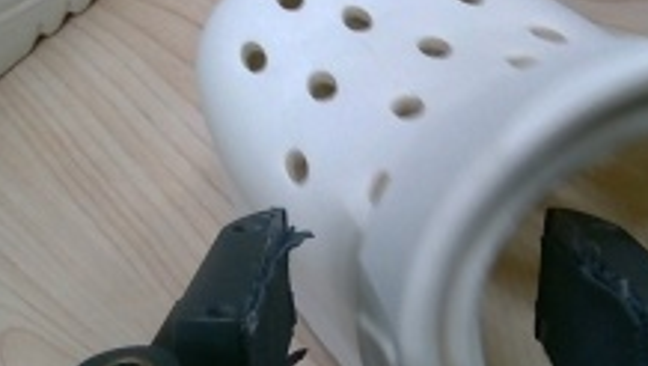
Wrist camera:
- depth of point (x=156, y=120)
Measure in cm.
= 24.9
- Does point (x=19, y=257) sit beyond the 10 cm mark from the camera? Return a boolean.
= true
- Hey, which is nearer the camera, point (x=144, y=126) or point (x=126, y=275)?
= point (x=126, y=275)
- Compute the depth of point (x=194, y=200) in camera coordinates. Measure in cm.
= 22.3
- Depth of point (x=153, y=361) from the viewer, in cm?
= 7.0
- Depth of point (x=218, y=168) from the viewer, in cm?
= 22.8
